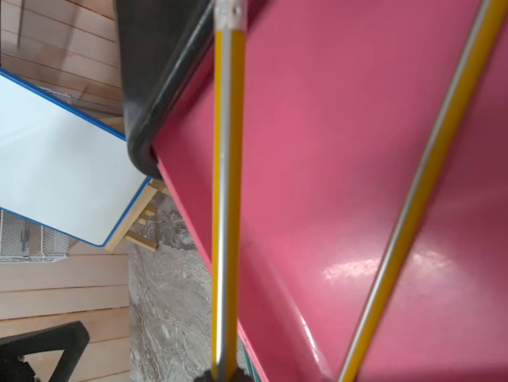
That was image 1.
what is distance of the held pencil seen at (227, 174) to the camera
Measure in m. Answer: about 0.081 metres
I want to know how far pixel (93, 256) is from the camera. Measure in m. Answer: about 0.698 metres
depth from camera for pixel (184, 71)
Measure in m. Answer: about 0.127 metres
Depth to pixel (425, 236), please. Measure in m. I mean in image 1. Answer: about 0.129 metres
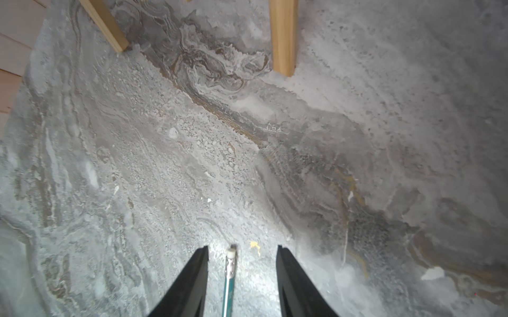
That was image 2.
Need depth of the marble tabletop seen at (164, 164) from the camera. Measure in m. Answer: about 0.172 metres
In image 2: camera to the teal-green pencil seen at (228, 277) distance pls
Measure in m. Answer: about 0.143 metres
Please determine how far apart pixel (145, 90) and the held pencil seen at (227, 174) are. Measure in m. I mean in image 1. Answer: about 0.090 metres
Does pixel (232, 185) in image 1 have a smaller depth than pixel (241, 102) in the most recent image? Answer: yes
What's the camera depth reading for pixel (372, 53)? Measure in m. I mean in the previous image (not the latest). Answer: about 0.128 metres
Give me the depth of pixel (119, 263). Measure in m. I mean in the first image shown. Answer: about 0.727 metres
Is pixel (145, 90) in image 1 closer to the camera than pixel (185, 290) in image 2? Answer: no
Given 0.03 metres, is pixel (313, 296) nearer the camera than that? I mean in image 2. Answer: no
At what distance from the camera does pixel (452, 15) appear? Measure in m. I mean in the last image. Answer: about 0.117 metres
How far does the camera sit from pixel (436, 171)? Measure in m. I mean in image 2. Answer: about 0.114 metres
